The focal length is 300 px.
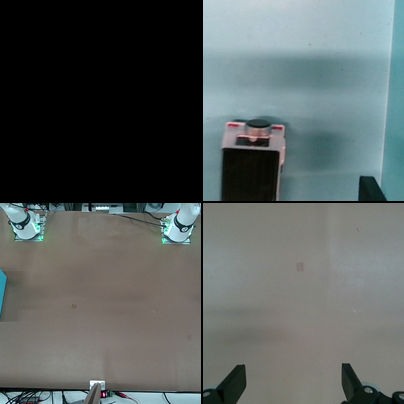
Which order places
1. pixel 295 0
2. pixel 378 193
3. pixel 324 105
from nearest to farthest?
pixel 378 193 < pixel 295 0 < pixel 324 105

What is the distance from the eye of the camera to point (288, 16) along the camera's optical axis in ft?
0.803

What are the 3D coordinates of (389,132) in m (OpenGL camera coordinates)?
(0.077, -0.028, -0.273)

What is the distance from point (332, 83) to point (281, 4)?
3.20 inches

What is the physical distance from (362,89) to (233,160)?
0.414 ft

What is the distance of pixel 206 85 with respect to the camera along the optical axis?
254 mm

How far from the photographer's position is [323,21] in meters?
0.249

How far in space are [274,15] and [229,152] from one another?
11.5 cm

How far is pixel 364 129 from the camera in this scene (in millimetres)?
279

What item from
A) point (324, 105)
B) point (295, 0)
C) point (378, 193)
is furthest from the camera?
point (324, 105)

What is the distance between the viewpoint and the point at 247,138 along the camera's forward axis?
233 millimetres

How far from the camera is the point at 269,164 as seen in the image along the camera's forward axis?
0.734ft

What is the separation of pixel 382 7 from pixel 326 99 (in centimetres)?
9.2

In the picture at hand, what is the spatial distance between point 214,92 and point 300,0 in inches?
4.23

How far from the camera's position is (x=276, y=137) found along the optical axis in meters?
0.240

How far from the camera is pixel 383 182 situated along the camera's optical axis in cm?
28.8

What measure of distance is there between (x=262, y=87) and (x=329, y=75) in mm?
59

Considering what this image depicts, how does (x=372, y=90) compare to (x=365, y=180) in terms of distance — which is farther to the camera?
(x=372, y=90)

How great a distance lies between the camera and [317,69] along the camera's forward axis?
0.260 metres

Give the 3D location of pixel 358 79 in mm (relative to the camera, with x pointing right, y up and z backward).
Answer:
(49, 20, -266)

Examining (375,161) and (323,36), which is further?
(375,161)

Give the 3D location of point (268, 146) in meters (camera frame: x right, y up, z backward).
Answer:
(-0.026, -0.034, -0.227)

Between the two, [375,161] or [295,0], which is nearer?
[295,0]
